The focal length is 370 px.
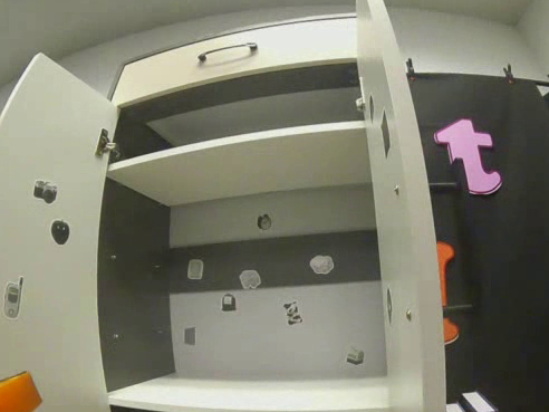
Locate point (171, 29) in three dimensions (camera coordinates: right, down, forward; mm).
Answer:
(-664, -1255, 1881)

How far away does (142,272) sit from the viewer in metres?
0.710

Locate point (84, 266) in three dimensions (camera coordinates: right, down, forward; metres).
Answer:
(-0.326, 0.096, 0.536)

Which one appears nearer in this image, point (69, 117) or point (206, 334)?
point (69, 117)

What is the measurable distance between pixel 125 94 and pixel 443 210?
82.4 cm

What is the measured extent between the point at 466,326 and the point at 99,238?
34.03 inches

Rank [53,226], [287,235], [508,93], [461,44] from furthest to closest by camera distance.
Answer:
[461,44] → [508,93] → [287,235] → [53,226]

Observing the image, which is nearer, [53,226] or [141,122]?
[53,226]

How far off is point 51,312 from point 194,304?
38.3 centimetres

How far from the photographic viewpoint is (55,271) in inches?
18.43

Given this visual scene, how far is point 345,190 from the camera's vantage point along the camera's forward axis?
756 millimetres

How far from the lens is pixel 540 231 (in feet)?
2.486

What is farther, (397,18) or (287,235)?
(397,18)

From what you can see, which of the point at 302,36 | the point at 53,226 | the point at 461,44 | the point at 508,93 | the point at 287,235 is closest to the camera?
the point at 53,226

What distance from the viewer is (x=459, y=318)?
75.9 centimetres

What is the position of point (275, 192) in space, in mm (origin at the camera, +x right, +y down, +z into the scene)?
(1, -35, 804)

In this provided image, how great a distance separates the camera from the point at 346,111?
742 mm

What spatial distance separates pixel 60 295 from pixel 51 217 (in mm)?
135

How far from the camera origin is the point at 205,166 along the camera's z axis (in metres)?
0.644

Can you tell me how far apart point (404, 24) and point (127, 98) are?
5.130 feet

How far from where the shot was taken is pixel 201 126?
800 mm

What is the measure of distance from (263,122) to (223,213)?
254mm

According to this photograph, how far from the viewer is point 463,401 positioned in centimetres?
52.9
